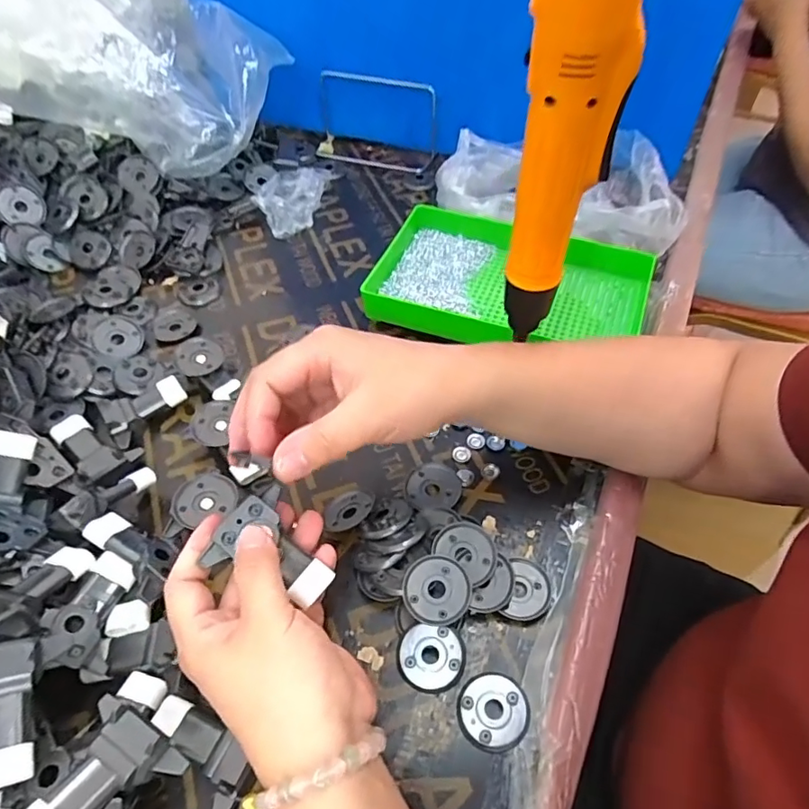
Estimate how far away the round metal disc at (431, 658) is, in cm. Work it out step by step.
Edges: (431, 624), (431, 693)
Physical size ~ 4.3 cm
Size in pixels = 693 - 624 = 69 px
Focal length ~ 530 px
Depth = focal length * physical size / size in pixels = 530 * 4.3 / 69 = 33.0 cm
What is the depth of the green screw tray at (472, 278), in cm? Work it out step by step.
Edges: (376, 263), (644, 322)
Physical size ~ 26.5 cm
Size in pixels = sqrt((644 - 376)**2 + (322 - 263)**2) = 274 px
Depth = focal length * physical size / size in pixels = 530 * 26.5 / 274 = 51.3 cm
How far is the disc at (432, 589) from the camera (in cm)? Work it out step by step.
Edges: (436, 554), (436, 625)
Physical size ~ 4.5 cm
Size in pixels = 625 - 554 = 71 px
Depth = focal length * physical size / size in pixels = 530 * 4.5 / 71 = 33.6 cm
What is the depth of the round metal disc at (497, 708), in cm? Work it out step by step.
Edges: (493, 672), (493, 752)
Physical size ~ 4.7 cm
Size in pixels = 752 - 672 = 80 px
Depth = focal length * physical size / size in pixels = 530 * 4.7 / 80 = 31.1 cm
